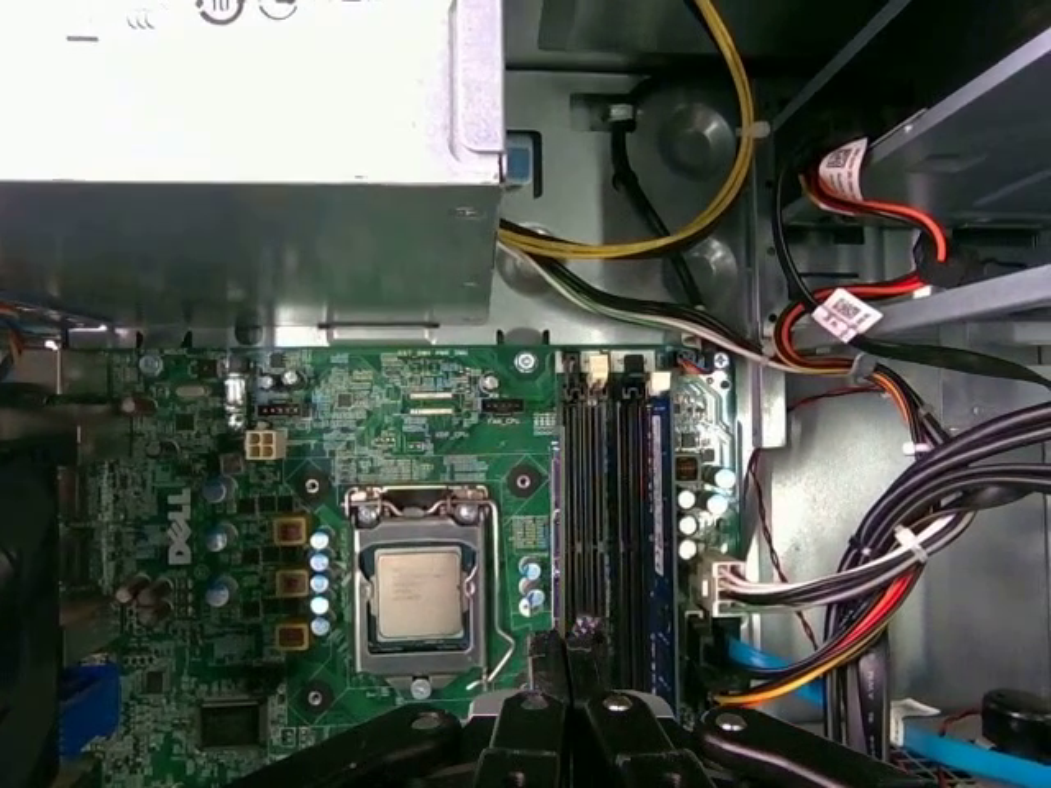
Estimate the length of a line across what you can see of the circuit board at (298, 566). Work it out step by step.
Real span ≈ 16.4 cm
Opposite edges: (93, 569), (557, 564)
Span in the image = sqrt((557 - 93)^2 + (569 - 564)^2) = 464 px
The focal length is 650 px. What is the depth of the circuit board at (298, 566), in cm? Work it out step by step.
Distance = focal length * real span / span in the image = 650 * 16.4 / 464 = 23.0 cm
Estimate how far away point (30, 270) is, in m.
0.144
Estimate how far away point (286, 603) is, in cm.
22.9
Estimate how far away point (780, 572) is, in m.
0.233
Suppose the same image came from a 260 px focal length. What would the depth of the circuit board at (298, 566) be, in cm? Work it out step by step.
Distance = focal length * real span / span in the image = 260 * 16.4 / 464 = 9.2 cm
